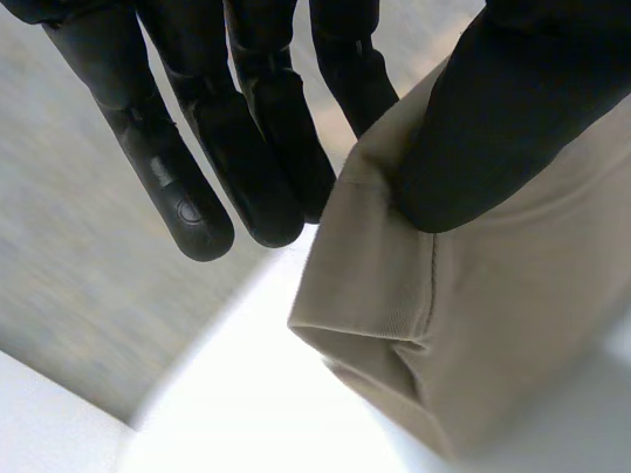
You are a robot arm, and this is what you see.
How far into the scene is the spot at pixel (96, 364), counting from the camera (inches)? The camera is 25 inches from the spot at pixel (96, 364).
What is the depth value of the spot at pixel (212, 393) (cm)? Close to 53 centimetres.
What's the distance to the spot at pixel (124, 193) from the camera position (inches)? I'd say 24 inches.
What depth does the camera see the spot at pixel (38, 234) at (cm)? About 60 centimetres from the camera.
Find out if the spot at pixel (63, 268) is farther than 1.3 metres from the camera no
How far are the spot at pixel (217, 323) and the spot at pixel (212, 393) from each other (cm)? It comes to 15 centimetres.
